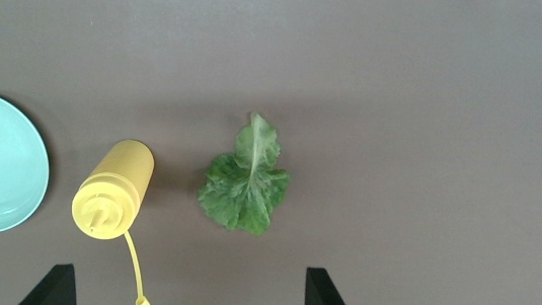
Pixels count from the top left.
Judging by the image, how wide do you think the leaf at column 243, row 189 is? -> 10.8 centimetres
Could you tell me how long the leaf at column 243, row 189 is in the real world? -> 15.3 centimetres
